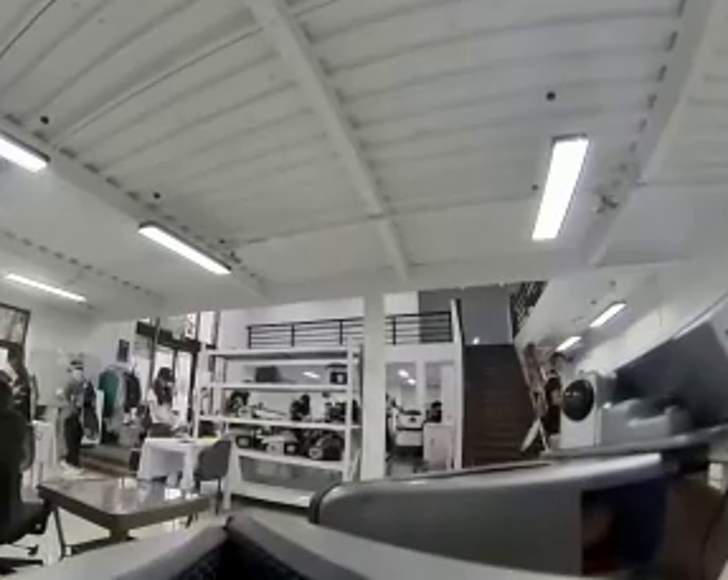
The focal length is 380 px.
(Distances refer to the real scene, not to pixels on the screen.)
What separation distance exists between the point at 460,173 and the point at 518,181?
47.7 centimetres

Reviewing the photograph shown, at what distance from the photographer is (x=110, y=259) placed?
369.8 cm

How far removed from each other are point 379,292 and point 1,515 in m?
3.951

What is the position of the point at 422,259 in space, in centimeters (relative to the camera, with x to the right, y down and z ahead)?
(62.7, -32.6, 435.4)

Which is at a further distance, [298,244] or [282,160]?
[298,244]

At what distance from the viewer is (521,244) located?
13.286 feet

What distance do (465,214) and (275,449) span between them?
295.3 cm

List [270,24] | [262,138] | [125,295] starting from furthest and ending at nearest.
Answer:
[125,295], [262,138], [270,24]

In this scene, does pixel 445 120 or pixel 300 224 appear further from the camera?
pixel 300 224

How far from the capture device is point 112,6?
4.115 feet

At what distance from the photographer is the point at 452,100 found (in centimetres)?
217.2

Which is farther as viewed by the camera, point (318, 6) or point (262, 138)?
point (262, 138)

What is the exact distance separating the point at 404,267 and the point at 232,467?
261.9 centimetres

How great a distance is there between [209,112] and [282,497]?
3.568 metres

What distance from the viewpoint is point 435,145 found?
2.550 m

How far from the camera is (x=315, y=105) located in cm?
189.1

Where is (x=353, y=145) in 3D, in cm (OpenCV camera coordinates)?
(-3.0, -83.8, 225.3)

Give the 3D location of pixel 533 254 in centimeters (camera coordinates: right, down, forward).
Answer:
(180.0, -38.4, 424.6)

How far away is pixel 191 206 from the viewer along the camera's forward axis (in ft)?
9.682

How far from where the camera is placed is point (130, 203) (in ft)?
8.607

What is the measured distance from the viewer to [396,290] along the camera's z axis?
172.63 inches

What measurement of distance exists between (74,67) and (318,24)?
1246mm

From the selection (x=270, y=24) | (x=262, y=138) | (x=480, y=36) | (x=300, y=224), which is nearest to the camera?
(x=270, y=24)
